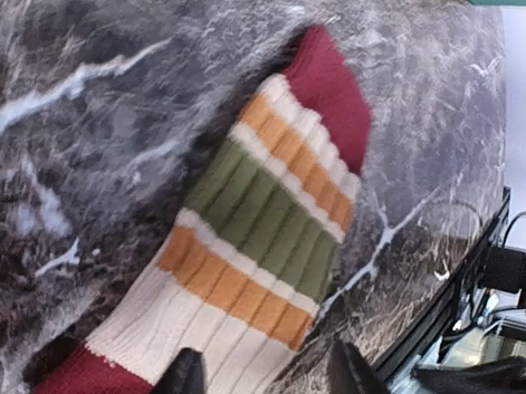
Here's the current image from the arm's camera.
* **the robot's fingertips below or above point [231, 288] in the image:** Below.
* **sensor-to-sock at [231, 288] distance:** 14 cm.
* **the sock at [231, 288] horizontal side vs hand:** Left.
